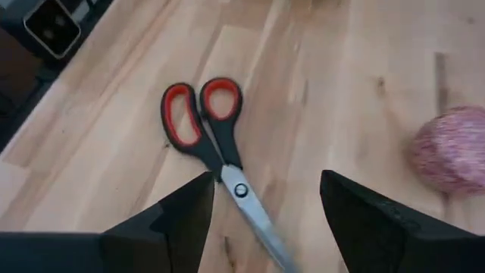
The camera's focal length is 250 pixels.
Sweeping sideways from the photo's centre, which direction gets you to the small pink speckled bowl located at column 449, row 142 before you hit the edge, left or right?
right
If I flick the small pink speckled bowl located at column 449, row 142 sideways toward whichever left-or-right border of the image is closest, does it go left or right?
right
